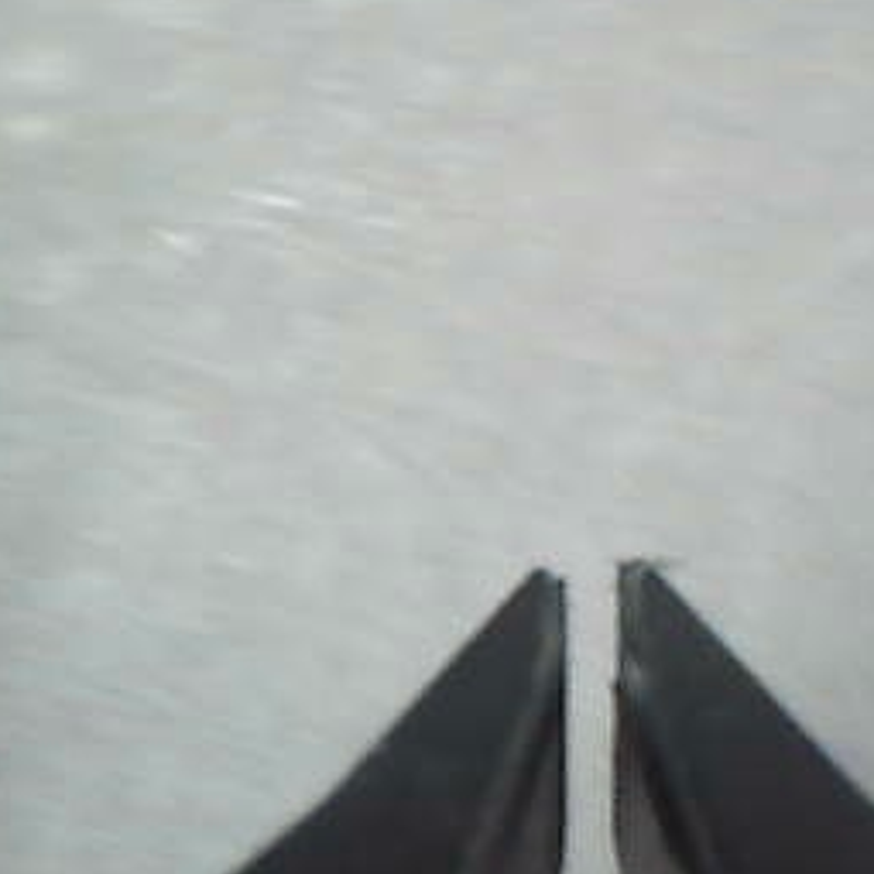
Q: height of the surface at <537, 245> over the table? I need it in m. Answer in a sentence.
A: Its height is 0.000 m.
